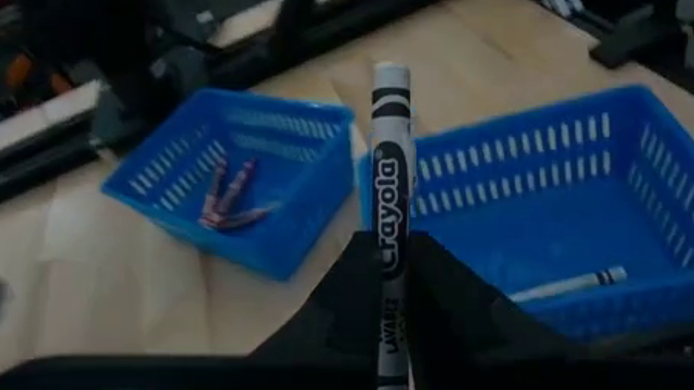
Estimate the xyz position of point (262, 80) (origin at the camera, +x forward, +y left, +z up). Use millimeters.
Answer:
(482, 82, 111)

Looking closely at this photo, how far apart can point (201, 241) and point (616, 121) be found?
25.4 cm

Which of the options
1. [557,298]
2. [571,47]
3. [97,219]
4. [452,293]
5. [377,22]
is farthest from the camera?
[377,22]

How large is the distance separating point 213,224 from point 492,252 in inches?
7.24

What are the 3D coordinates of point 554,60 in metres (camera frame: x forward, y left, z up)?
(0.372, -0.157, 0.101)

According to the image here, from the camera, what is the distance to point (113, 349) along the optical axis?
31.6cm

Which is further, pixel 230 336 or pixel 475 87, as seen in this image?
pixel 475 87

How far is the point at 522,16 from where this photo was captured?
425 millimetres

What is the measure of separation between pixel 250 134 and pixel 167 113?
0.12 metres

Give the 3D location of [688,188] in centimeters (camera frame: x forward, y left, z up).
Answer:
(22.0, -15.2, 0.3)

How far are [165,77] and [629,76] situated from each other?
15.40 inches

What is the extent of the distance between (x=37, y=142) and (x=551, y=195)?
492mm

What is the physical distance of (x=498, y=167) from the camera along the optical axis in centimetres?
27.9

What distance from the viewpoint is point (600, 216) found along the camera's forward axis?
0.27 metres

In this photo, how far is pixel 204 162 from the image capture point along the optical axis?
389 mm

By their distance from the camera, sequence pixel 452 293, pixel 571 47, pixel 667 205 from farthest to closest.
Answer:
pixel 571 47 → pixel 667 205 → pixel 452 293

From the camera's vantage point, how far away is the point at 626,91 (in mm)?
249

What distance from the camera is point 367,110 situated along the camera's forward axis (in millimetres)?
402

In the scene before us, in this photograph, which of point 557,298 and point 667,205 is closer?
point 557,298

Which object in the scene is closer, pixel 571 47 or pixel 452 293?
pixel 452 293

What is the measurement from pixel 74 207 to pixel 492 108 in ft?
1.19

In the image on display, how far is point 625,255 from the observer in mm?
250

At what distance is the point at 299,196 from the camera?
11.85 inches
